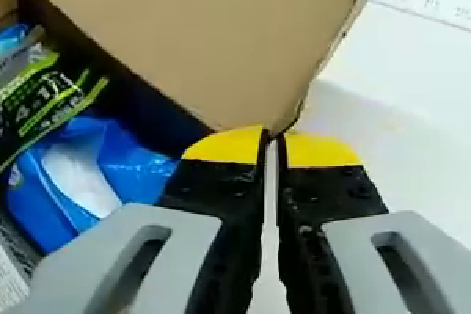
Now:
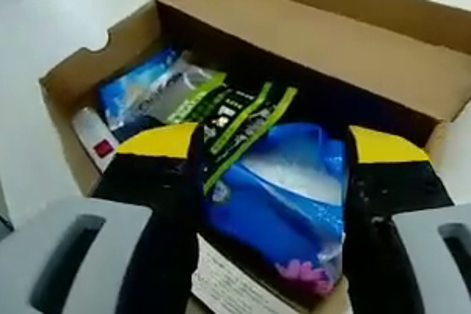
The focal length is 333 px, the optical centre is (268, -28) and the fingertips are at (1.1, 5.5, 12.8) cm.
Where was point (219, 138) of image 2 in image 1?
[29, 120]
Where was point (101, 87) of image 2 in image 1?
out of view
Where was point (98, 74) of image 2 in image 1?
out of view
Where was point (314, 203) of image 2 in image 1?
[79, 208]
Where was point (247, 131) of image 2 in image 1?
[53, 117]
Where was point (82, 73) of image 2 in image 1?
out of view
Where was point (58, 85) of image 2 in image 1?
out of view
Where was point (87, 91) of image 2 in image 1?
out of view
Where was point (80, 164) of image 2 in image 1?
out of view
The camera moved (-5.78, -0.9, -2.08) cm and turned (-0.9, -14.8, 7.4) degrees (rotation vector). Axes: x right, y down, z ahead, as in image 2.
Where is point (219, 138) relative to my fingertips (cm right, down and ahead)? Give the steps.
Same point in image 1: (29, 120)
Lens distortion: too large to triangulate
Depth ≈ 20.4 cm
Right of the camera ≈ -3.3 cm
Down from the camera ≈ 11.3 cm
From the fingertips = (right, down, depth) - fingertips = (-3.3, 11.3, 20.4) - (1.1, 5.5, 12.8) = (-4.4, 5.8, 7.6) cm
Between the fingers? no
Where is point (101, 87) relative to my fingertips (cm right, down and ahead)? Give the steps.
Same point in image 1: out of view, so can't triangulate
Depth ≈ 28.9 cm
Right of the camera ≈ -16.8 cm
Down from the camera ≈ 11.4 cm
From the fingertips = (right, down, depth) - fingertips = (-16.8, 11.4, 28.9) - (1.1, 5.5, 12.8) = (-17.9, 5.9, 16.1) cm
Between the fingers? no
